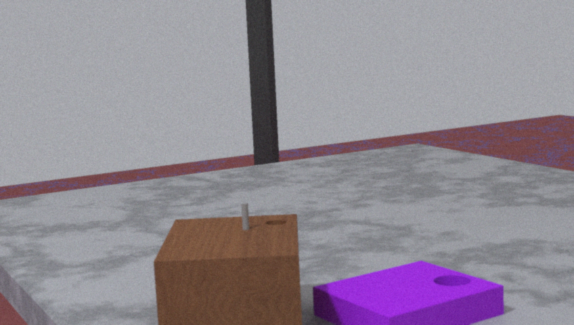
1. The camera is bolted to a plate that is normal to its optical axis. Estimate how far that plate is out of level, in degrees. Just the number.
80
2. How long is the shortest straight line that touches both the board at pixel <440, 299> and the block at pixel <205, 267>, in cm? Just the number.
0.8
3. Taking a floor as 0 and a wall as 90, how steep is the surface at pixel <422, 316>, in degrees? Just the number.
90
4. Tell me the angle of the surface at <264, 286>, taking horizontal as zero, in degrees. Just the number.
90
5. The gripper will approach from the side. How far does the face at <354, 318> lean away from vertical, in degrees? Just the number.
0
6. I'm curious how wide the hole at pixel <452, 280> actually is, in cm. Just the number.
2.3
